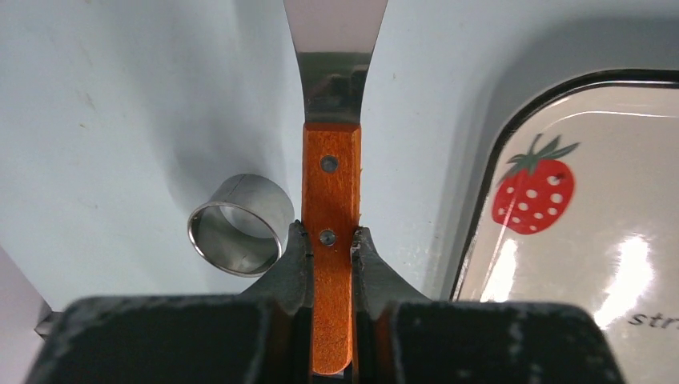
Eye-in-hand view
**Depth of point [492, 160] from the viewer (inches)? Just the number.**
6.7

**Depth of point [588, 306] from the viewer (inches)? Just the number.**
9.1

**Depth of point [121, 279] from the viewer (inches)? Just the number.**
12.5

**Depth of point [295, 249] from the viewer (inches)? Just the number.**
4.4

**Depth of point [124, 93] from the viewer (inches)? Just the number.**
8.1

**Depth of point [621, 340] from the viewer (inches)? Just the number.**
9.6

